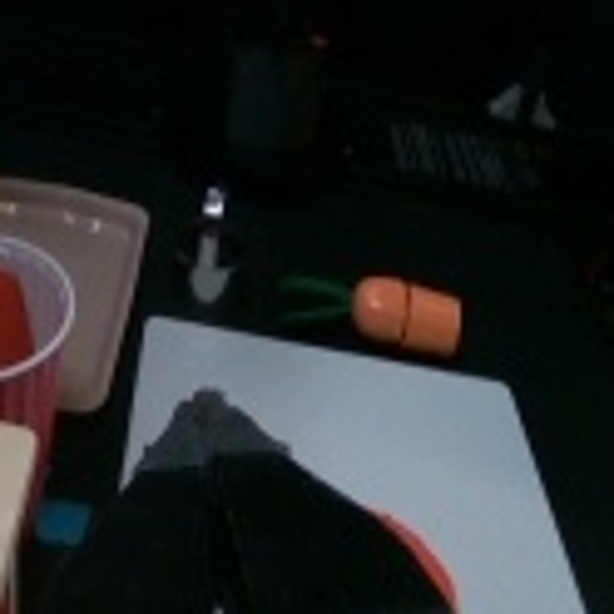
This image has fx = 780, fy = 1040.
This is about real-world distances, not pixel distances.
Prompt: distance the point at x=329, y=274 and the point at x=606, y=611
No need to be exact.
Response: Looks like 28 cm.

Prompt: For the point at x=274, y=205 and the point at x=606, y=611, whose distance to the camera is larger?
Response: The point at x=274, y=205, I'd say.

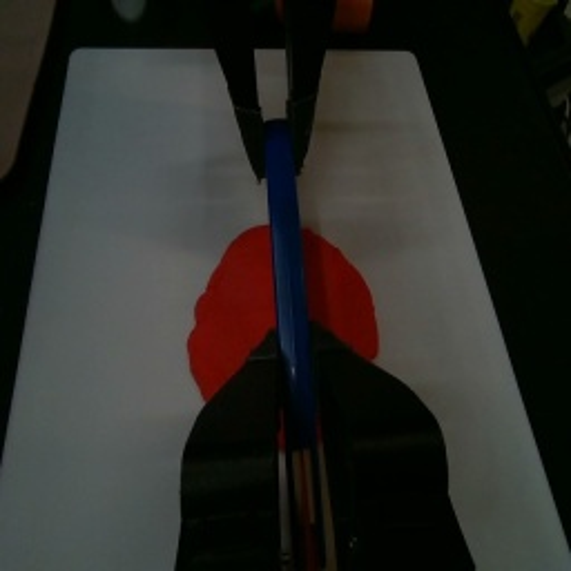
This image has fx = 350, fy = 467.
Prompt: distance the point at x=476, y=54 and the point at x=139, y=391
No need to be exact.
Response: Looks like 34 cm.

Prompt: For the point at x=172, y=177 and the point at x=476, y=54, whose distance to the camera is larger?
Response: The point at x=476, y=54, I'd say.

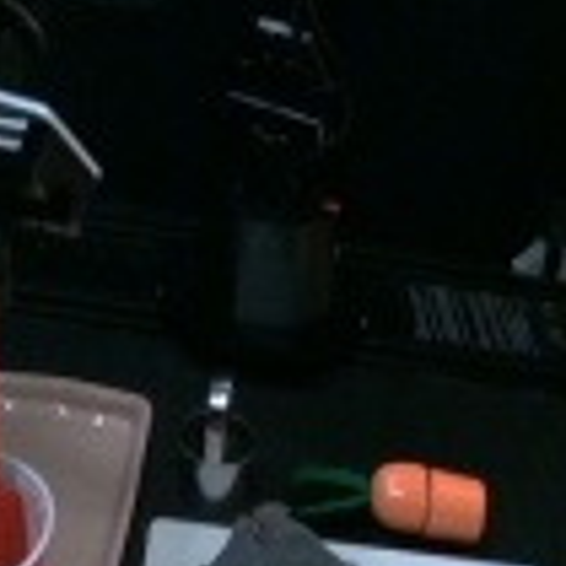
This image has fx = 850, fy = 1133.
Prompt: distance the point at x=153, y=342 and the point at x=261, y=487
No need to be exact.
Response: Looks like 17 cm.

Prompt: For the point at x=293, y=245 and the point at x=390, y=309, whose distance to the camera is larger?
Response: The point at x=390, y=309, I'd say.

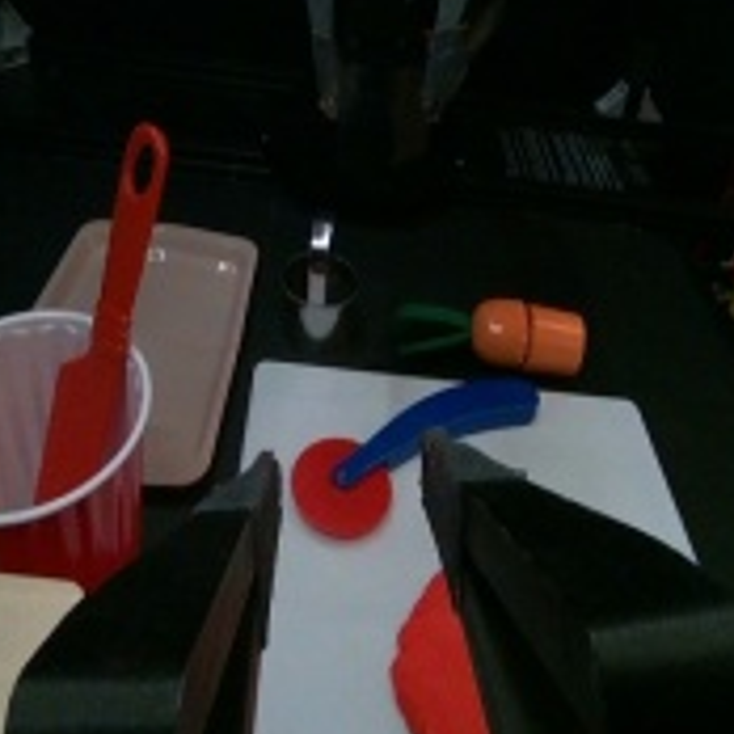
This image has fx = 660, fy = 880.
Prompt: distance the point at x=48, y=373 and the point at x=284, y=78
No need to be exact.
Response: Looks like 53 cm.

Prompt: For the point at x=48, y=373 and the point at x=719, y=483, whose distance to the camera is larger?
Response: The point at x=719, y=483, I'd say.

